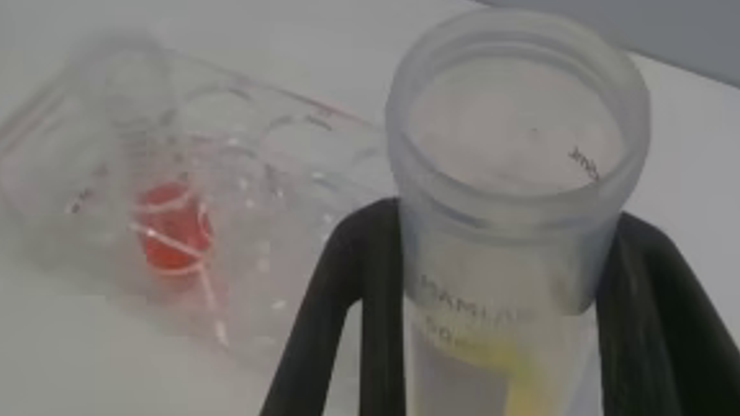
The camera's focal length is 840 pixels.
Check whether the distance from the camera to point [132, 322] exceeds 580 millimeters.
No

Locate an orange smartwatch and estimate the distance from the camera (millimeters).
Not found

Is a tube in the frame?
Yes

